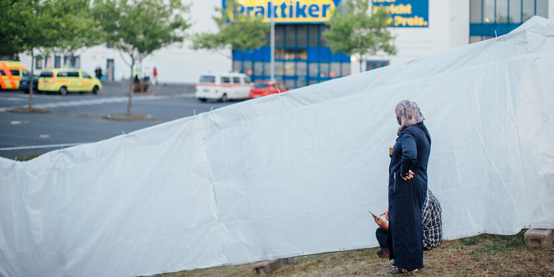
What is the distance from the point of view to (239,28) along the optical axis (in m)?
41.7

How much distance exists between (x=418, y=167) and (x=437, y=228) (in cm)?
84

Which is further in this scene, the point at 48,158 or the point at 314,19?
the point at 314,19

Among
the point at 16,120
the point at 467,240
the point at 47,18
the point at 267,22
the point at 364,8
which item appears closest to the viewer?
the point at 467,240

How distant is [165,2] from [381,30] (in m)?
15.0

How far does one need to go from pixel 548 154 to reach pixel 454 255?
133 centimetres

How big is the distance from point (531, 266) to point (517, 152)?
44.8 inches

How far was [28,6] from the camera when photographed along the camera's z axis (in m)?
13.7

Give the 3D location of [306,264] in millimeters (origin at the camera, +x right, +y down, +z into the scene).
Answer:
(353, 1520, 6512)

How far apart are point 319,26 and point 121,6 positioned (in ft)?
86.0

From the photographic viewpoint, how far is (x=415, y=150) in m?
4.39

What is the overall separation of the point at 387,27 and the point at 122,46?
17029 mm

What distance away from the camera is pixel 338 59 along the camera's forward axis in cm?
4597

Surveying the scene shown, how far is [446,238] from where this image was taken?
5.44m

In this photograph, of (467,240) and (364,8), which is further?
(364,8)

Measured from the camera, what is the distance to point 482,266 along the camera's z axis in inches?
190

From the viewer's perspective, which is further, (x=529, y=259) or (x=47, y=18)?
(x=47, y=18)

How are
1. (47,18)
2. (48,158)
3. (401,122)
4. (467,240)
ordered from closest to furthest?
(401,122), (467,240), (48,158), (47,18)

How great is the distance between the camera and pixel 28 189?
6.63 m

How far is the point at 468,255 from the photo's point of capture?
5176mm

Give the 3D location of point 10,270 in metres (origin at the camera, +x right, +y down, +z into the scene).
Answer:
(-3.34, 1.65, 6.75)

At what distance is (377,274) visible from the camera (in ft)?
16.5

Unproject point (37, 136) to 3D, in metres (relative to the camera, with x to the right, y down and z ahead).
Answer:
(-7.45, -0.05, 16.75)
